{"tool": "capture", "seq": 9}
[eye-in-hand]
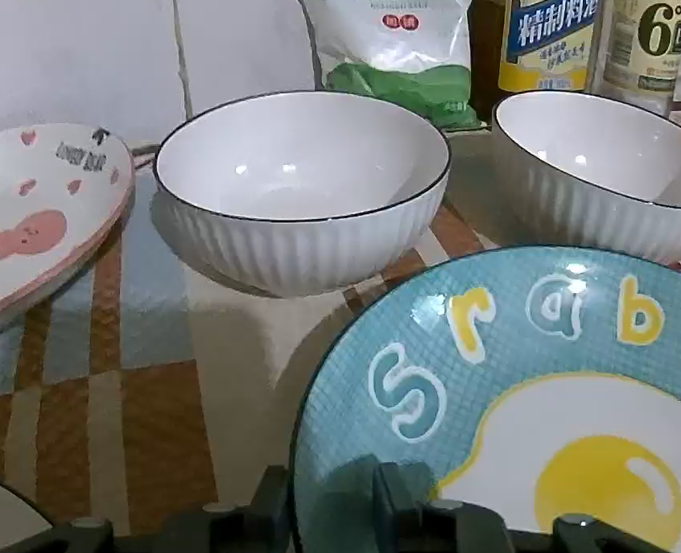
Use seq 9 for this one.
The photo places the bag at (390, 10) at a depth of 0.348 m.
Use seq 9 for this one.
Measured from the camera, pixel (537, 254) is 0.225 m away.
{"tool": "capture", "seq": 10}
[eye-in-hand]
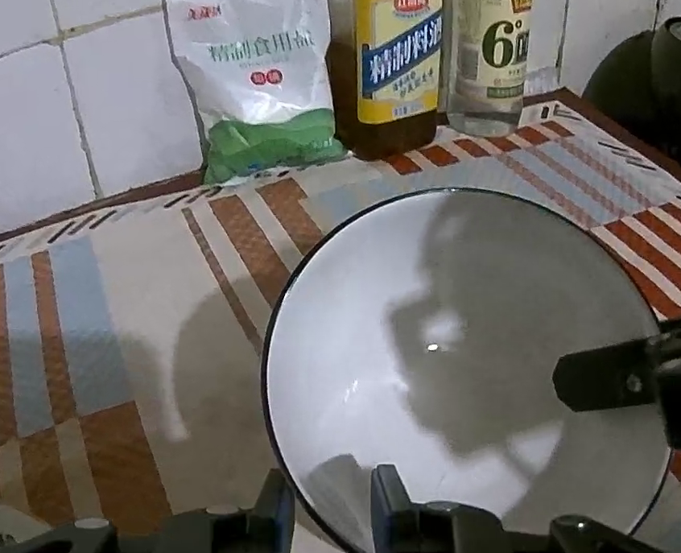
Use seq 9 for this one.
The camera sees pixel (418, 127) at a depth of 0.264 m.
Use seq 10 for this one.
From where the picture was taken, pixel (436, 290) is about 0.201 m away.
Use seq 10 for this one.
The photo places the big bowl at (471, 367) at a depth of 0.203 m.
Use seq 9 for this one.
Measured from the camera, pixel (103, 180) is 0.305 m away.
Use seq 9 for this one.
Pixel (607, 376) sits 0.211 m from the camera.
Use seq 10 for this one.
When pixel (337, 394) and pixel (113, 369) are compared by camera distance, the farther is pixel (113, 369).
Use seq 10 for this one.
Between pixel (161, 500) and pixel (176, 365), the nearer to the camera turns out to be pixel (161, 500).
